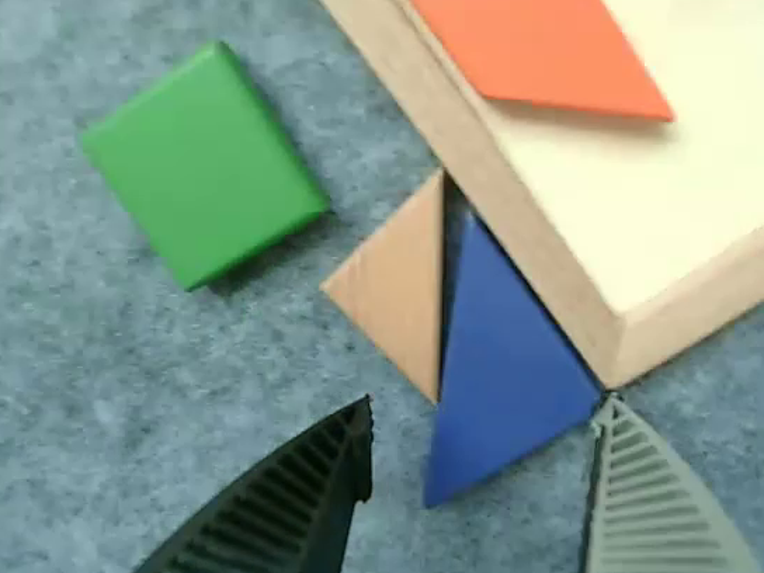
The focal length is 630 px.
How wide does the green square measure? Roughly is fine. Reply in plain English. The green square: about 35 mm.
Please report the distance between the lens and the green square. Roughly is fine. Reply in plain English. It's about 121 mm away.
The dark blue triangle at (x=503, y=368) — depth? Roughly is fine. Reply in plain English. About 129 mm.
Quick one: depth of the tan triangle at (x=398, y=285)? Roughly is fine. Reply in plain English. It's 126 mm away.
